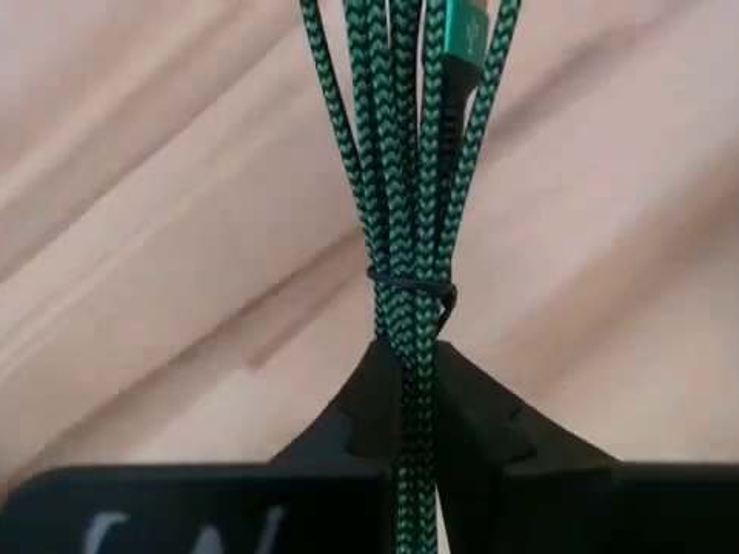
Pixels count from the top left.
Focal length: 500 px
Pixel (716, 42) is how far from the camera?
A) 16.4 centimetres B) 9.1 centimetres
A)
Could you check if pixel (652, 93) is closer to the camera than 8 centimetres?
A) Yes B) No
B)
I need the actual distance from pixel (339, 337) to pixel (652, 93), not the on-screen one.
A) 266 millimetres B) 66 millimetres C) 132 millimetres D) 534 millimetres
C)
